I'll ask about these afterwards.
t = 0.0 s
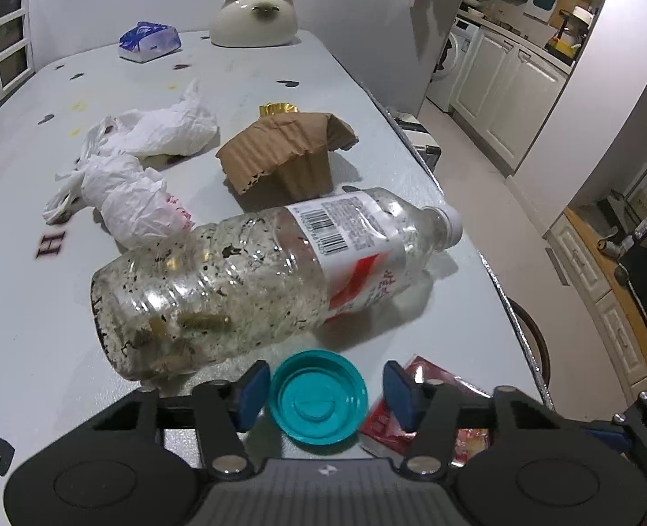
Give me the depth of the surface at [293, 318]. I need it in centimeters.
Approx. 15.3 centimetres

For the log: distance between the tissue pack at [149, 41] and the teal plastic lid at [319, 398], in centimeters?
Approx. 62.5 centimetres

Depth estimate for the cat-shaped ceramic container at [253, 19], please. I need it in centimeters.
Approx. 47.7 centimetres

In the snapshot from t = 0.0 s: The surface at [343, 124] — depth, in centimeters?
Approx. 24.5 centimetres

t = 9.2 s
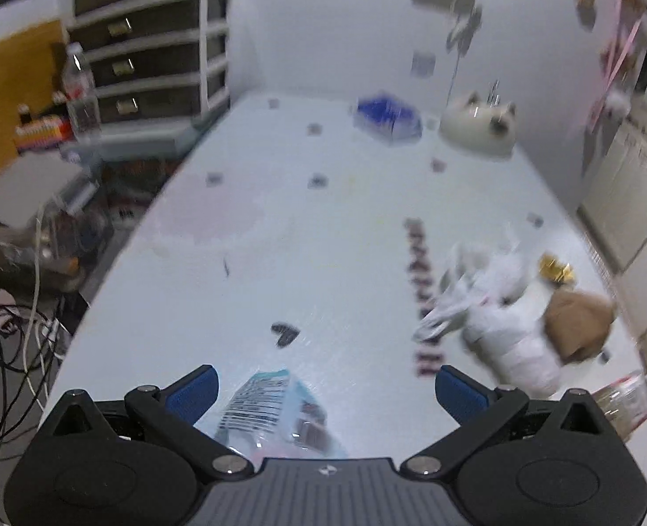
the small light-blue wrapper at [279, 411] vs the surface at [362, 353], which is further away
The surface at [362, 353]

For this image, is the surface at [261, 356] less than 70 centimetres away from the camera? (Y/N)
Y

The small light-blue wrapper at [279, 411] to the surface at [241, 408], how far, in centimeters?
Approx. 2.5 centimetres

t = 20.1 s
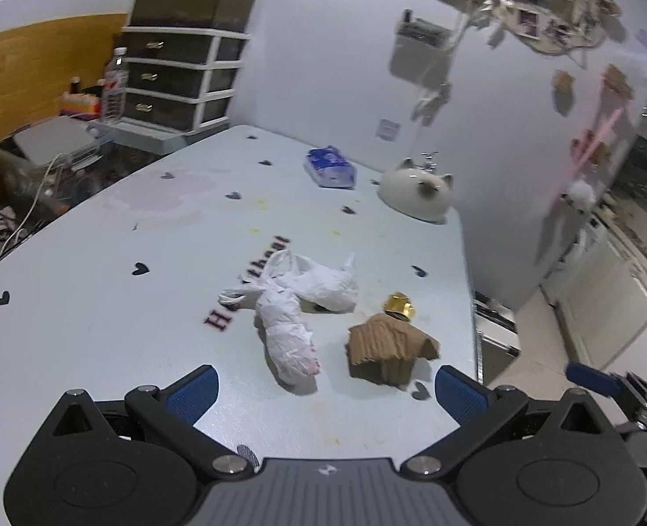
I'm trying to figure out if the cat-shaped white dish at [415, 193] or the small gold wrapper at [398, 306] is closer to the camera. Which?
The small gold wrapper

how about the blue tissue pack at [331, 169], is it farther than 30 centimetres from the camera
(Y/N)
Y

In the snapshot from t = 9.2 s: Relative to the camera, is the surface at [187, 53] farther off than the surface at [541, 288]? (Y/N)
Y

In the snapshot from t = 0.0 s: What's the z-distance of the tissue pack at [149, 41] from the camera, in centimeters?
Approx. 42.8 centimetres

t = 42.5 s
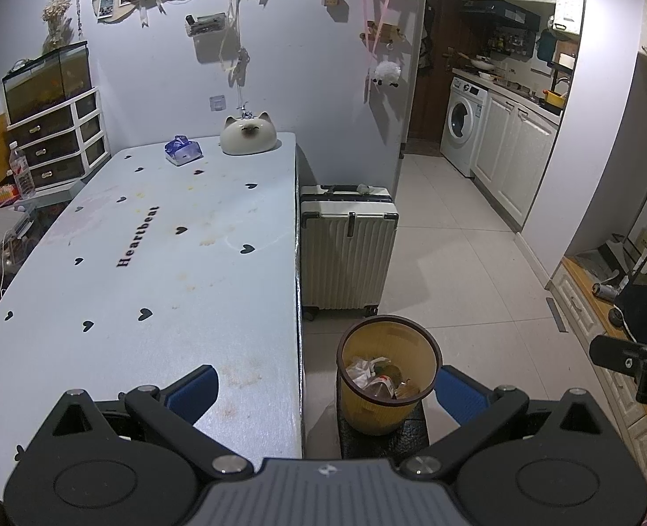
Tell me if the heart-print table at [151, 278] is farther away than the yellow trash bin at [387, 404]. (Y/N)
N

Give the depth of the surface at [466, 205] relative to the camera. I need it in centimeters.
Approx. 226.6 centimetres

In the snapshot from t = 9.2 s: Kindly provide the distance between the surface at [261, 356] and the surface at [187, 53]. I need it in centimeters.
Approx. 57.3 centimetres

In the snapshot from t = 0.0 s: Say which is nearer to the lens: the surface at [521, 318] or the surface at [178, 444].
The surface at [178, 444]

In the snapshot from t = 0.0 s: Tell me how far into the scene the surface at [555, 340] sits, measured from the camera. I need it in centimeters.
Approx. 114.9 centimetres

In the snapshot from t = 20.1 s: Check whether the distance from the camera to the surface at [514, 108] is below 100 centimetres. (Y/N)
Y

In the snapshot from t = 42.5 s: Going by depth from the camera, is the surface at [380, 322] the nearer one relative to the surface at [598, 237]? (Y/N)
Y

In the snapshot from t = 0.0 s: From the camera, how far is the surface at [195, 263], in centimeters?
Approx. 13.5 centimetres

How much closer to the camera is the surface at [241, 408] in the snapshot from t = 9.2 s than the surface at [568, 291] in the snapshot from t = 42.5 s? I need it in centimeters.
125.0 centimetres

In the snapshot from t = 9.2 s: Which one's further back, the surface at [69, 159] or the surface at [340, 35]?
The surface at [340, 35]

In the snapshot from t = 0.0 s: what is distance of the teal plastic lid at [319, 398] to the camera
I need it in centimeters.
Approx. 15.7 centimetres

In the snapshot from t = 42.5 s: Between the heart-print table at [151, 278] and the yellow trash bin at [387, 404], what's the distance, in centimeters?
Approx. 52.6 centimetres

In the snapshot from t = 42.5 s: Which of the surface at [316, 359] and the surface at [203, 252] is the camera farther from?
The surface at [316, 359]

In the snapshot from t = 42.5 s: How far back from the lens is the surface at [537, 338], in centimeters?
Approx. 136.5 centimetres

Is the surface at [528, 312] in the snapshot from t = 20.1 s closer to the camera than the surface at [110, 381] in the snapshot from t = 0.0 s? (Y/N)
N

